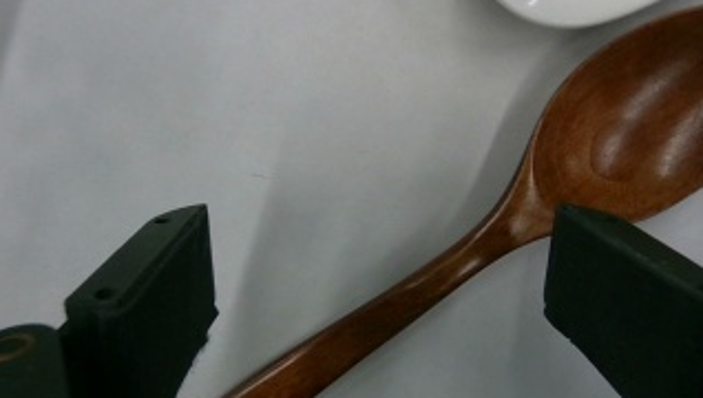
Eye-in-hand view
Relative to the camera, the point at [248, 1] sits at a depth of five inches.
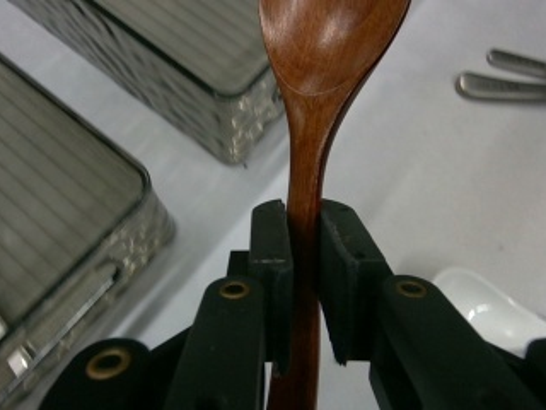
Relative to the camera, the point at [62, 340] sits at a depth of seven inches.
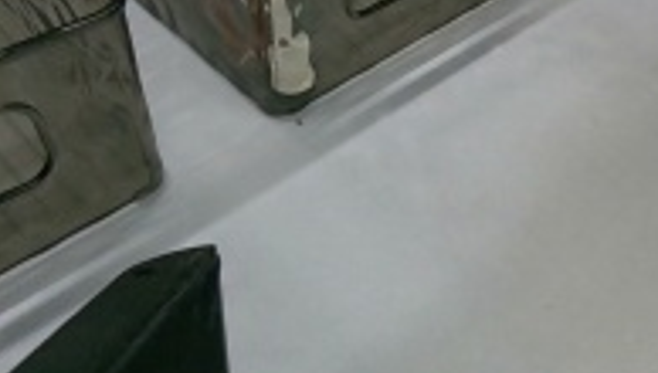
Relative to the camera, the point at [252, 79] sits at a depth of eleven inches.
